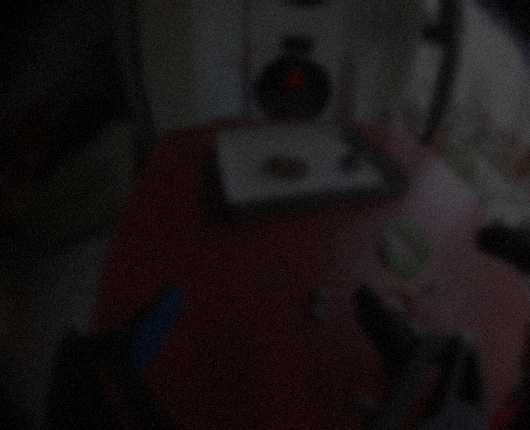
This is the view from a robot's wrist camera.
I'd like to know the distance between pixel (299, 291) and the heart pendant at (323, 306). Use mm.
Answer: 28mm
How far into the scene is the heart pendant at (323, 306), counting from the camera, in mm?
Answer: 177mm
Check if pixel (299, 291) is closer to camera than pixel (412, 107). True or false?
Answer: true
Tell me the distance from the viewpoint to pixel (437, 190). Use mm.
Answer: 315mm
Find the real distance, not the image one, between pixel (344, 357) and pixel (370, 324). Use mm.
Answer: 95mm
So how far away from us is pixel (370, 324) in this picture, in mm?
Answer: 83mm
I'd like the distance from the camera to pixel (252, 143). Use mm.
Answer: 380mm
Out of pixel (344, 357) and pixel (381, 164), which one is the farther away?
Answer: pixel (381, 164)
